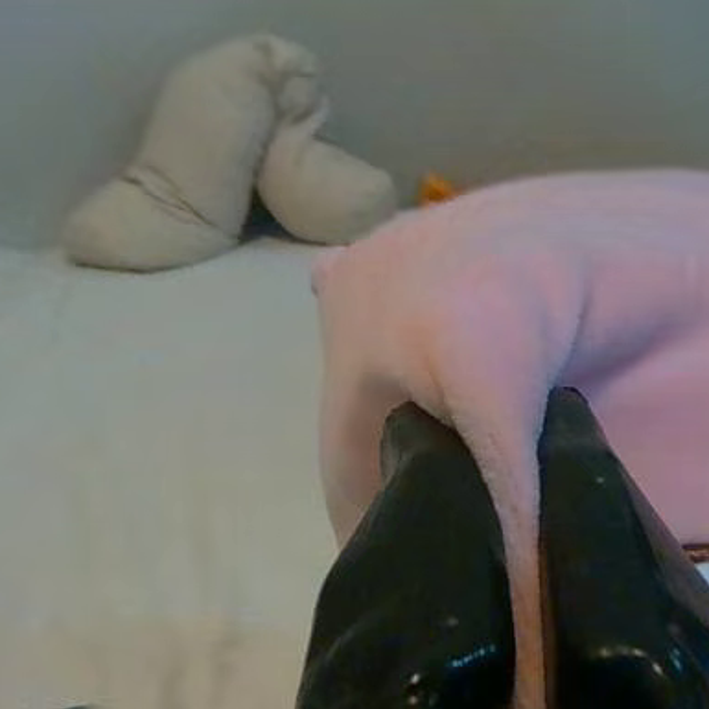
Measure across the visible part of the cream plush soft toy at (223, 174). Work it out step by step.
Physical size: about 25.9 cm
Opposite edges: (206, 52), (234, 244)
Size in the image = sqrt((234 - 206)^2 + (244 - 52)^2) = 194 px
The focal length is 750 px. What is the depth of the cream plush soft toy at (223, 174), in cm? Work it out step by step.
Distance = focal length * physical size / size in the image = 750 * 25.9 / 194 = 100.1 cm
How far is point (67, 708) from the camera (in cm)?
39.3
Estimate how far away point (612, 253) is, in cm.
11.5
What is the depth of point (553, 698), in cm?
6.1
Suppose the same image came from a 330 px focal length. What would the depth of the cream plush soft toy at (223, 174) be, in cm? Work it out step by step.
Distance = focal length * physical size / size in the image = 330 * 25.9 / 194 = 44.1 cm
